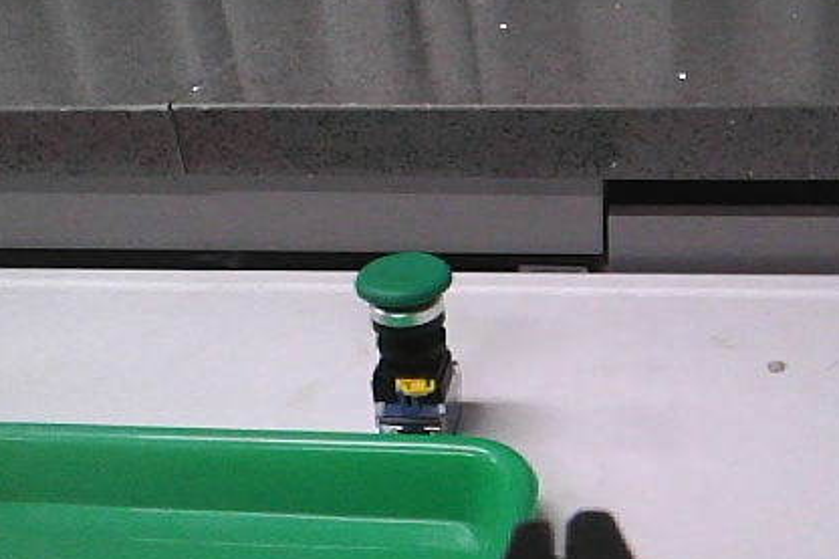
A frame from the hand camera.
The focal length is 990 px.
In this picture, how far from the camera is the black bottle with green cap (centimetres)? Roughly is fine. Around 40 centimeters
